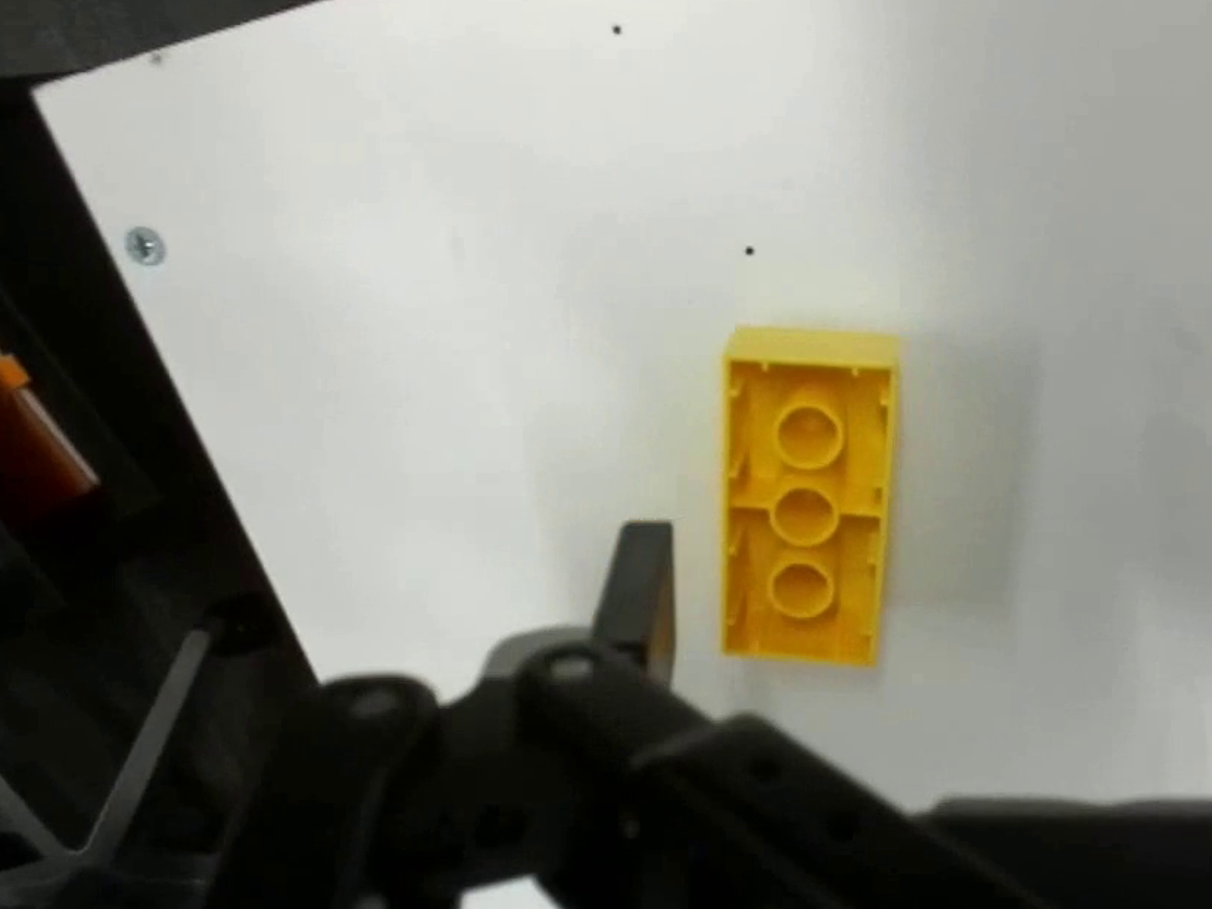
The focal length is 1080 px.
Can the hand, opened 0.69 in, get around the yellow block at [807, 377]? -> No
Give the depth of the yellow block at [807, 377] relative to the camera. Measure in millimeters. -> 201
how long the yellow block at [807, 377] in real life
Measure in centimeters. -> 6.8
